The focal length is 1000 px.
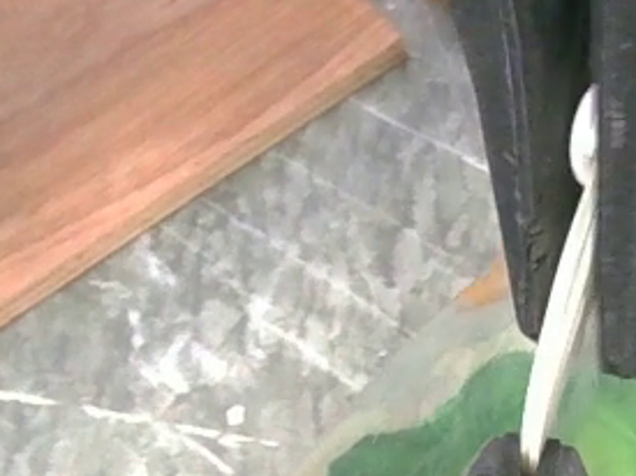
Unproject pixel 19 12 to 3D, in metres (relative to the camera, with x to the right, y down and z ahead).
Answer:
(-0.131, -0.102, 0.523)

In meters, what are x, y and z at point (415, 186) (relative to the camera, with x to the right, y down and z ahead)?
(0.041, -0.022, 0.425)

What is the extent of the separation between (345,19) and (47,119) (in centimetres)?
13.7

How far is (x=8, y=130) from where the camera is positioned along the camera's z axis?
48.8cm

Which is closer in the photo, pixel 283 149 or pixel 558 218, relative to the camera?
pixel 558 218

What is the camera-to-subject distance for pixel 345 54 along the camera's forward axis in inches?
17.94

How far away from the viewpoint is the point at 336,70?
0.452m

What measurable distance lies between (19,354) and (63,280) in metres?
0.034

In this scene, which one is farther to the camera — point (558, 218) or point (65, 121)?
point (65, 121)

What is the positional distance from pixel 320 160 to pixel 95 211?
0.094 meters

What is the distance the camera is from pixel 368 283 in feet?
1.341

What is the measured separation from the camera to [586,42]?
13.0 centimetres

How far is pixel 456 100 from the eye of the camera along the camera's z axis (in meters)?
0.440

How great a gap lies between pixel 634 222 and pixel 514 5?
0.030 m

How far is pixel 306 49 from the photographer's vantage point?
46.3 centimetres

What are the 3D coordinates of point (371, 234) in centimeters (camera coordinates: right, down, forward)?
(2.3, -0.1, 42.0)

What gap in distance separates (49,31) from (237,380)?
20.1 cm

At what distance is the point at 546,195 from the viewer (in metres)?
0.133

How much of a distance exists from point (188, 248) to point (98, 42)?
0.115 meters

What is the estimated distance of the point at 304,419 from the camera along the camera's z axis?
0.388 meters
